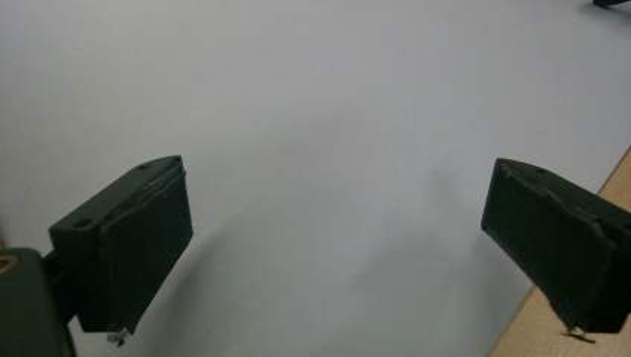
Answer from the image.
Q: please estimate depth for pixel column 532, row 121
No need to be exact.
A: 14 centimetres
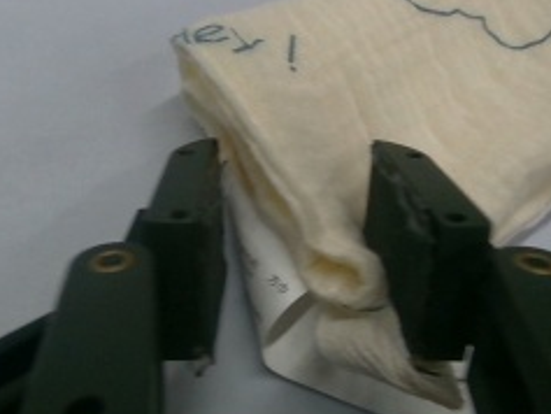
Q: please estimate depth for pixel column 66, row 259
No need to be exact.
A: 10 centimetres
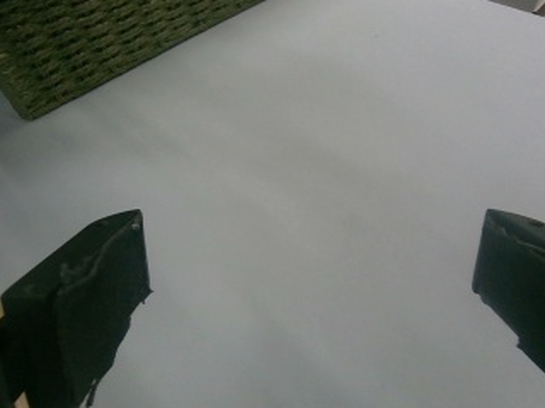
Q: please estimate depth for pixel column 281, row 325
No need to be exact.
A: 20 centimetres
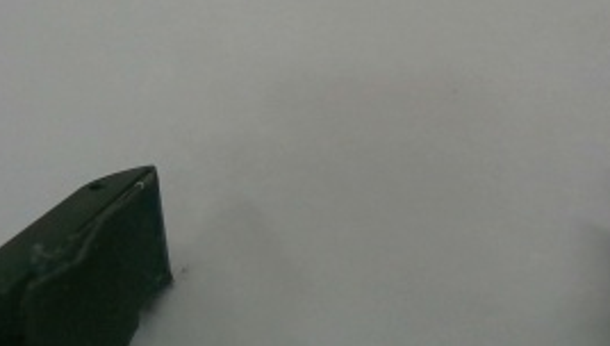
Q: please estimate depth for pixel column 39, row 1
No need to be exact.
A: 16 centimetres
